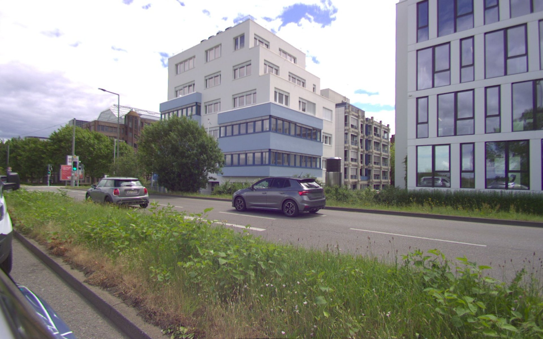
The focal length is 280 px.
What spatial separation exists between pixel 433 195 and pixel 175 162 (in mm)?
17995

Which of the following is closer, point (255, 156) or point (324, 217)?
point (324, 217)

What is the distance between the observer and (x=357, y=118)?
62.2m

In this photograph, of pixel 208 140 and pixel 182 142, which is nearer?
pixel 208 140

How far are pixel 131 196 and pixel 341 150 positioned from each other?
51.7 metres

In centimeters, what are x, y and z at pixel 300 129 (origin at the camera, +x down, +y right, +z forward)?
(-479, 417, 3574)

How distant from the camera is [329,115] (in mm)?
43360

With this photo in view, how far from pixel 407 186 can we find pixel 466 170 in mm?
3938

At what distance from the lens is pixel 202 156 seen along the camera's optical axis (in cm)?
2312

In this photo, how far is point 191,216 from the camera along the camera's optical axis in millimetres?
10394

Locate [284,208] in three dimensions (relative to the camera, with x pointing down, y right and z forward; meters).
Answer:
(1.39, 0.63, 10.14)

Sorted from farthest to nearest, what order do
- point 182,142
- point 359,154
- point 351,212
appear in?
point 359,154, point 182,142, point 351,212

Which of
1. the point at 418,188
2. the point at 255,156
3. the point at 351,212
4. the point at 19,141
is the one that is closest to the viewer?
the point at 351,212

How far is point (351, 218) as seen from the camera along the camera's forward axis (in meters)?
9.57

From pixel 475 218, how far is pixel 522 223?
110 cm

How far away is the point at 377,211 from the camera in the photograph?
10.7 meters

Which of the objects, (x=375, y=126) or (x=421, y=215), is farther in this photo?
(x=375, y=126)

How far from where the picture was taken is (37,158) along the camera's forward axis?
67708 millimetres

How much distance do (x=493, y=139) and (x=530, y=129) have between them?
1.81 m

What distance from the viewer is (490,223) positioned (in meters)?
8.25

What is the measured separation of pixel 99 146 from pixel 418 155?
6720cm

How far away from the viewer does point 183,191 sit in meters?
21.7

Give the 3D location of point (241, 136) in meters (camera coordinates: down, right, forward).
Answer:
(-3.67, -3.10, 33.71)
